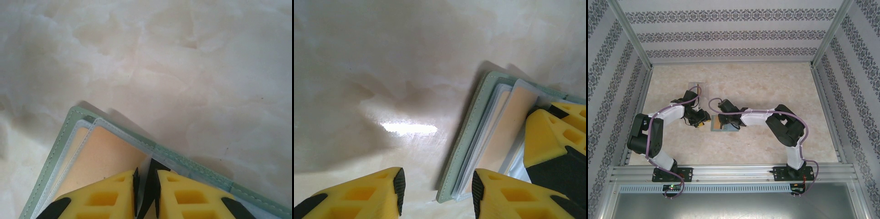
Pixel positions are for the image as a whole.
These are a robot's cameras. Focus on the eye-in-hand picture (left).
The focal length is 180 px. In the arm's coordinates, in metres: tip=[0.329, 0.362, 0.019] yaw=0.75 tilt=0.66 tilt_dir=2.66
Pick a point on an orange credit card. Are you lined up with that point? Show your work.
Orange credit card: pixel (103, 157)
Spot straight below the gripper: (150, 176)
Offset right in the picture ≈ -0.029 m
Offset up in the picture ≈ 0.010 m
Picture right, in the arm's axes = (cos(yaw), sin(yaw)) = (cos(0.75), sin(0.75)) = (0.732, 0.682)
Picture up, in the arm's axes = (-sin(yaw), cos(yaw)) = (-0.682, 0.732)
Move = offset right × picture right + offset up × picture up = -0.029 × (0.732, 0.682) + 0.010 × (-0.682, 0.732) = (-0.028, -0.012) m
Goal = tip + move = (0.329, 0.362) + (-0.028, -0.012) = (0.301, 0.350) m
Length of the move = √((-0.028)² + (-0.012)²) = 0.030 m
Lined up (within 0.02 m)? 0.030 ≥ 0.02, so no
